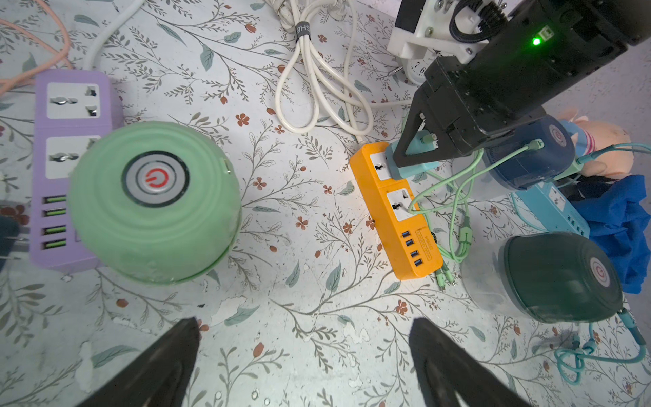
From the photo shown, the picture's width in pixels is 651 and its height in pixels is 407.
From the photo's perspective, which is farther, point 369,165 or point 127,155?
point 369,165

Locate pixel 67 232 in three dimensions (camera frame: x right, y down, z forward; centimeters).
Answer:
(-16.9, 2.0, 15.9)

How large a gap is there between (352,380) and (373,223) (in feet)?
0.503

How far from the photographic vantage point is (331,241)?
0.255 meters

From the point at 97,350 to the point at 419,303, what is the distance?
30.2 centimetres

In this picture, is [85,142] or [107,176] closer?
[107,176]

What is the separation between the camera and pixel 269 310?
21.2 centimetres

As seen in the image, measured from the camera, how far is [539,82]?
138mm

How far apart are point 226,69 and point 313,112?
11.9cm

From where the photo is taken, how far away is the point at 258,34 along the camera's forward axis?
322 mm

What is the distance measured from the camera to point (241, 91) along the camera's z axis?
28.1 cm

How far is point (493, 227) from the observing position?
13.87 inches

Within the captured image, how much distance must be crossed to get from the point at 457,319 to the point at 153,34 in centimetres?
48.4

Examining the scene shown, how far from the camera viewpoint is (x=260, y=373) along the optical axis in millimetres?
194

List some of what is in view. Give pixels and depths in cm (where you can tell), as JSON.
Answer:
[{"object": "navy blue grinder", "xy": [528, 154], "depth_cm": 27.8}, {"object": "pale green cable", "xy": [457, 197]}, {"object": "mint green grinder", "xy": [154, 201], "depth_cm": 10.9}, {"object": "dark green grinder", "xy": [559, 278], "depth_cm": 22.1}, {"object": "purple power strip", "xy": [71, 105], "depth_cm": 18.6}, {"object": "orange power strip", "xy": [397, 218], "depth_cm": 26.0}]

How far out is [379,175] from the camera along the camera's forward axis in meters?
0.270

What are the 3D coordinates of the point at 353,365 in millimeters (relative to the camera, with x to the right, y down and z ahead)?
(42, 149, 220)

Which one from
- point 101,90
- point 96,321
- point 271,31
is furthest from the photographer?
point 271,31
